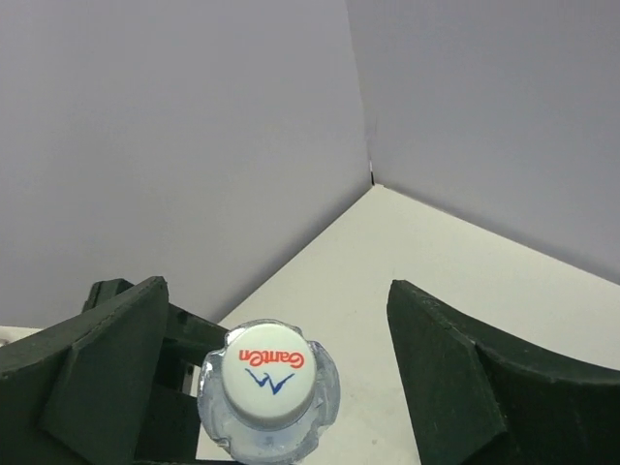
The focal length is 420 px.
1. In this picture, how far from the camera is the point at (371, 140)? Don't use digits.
thirty-seven inches
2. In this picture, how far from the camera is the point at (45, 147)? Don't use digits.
nineteen inches
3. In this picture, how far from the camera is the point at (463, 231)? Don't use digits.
thirty-four inches
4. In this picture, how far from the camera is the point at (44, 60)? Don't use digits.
eighteen inches
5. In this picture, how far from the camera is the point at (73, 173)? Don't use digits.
twenty inches
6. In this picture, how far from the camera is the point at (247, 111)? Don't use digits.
twenty-seven inches
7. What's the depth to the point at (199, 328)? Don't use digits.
nine inches
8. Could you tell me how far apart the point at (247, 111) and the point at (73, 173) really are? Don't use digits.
eleven inches
